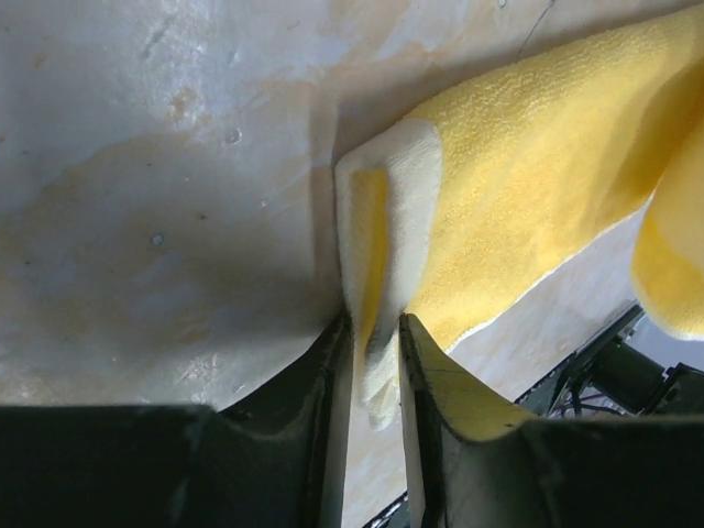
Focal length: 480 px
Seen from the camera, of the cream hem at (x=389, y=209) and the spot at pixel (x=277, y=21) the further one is the cream hem at (x=389, y=209).
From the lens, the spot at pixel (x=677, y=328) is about 7.8 in away.
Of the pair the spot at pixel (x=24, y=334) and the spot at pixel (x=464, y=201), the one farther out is the spot at pixel (x=464, y=201).
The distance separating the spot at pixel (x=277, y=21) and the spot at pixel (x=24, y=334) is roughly 2.8 in.
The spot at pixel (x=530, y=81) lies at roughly 5.0 in from the camera.
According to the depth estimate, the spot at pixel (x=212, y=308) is 4.4 in from the camera.
